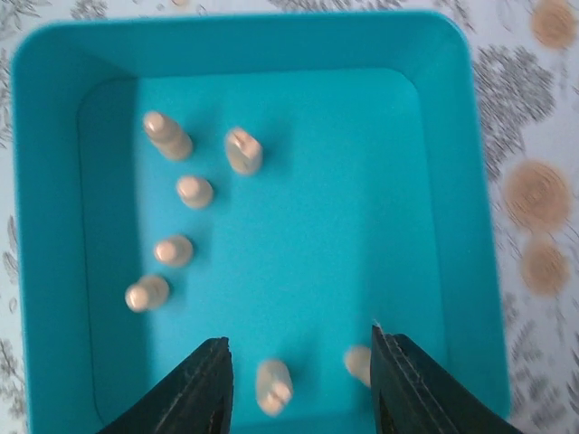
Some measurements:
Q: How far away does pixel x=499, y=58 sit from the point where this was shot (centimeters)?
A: 22.3
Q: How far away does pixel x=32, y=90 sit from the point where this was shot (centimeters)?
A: 15.9
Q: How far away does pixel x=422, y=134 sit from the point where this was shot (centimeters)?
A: 21.3
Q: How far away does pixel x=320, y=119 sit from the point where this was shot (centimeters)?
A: 21.1
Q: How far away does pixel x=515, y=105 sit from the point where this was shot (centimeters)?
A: 22.2
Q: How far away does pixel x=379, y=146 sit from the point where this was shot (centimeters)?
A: 21.2
